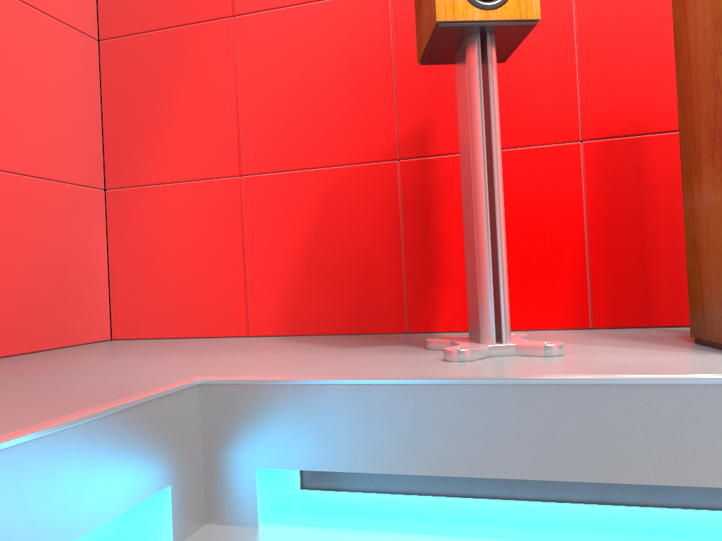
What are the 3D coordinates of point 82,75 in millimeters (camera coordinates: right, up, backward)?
(-892, 628, -2006)

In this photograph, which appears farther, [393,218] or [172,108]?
[172,108]

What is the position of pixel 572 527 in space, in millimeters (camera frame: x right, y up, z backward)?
(338, -411, -996)

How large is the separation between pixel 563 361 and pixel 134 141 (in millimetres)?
1563

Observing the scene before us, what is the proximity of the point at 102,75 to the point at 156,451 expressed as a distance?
156 centimetres

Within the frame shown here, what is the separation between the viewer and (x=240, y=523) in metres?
1.07

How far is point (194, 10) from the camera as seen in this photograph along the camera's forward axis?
1.98 meters

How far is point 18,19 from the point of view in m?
1.77

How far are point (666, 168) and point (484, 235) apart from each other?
2.25 feet

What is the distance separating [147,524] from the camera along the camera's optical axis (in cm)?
100

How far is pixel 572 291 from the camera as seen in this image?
1.67 meters

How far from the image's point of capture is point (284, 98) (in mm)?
1899

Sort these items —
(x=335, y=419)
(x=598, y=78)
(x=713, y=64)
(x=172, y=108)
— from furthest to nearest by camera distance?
(x=172, y=108), (x=598, y=78), (x=713, y=64), (x=335, y=419)

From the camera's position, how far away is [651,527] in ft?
3.22

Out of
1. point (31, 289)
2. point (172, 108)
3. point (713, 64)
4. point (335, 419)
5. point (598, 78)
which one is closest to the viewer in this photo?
point (335, 419)

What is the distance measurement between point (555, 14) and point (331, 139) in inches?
27.7

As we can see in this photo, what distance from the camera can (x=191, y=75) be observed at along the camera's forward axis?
1.99 meters

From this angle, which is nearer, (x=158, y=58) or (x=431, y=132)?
(x=431, y=132)

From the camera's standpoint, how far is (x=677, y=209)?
5.24ft

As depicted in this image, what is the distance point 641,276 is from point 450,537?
37.7 inches

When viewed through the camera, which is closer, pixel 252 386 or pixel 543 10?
pixel 252 386

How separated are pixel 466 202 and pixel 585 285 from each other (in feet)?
1.79

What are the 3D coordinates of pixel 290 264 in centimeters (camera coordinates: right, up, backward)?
(-21, 2, -189)
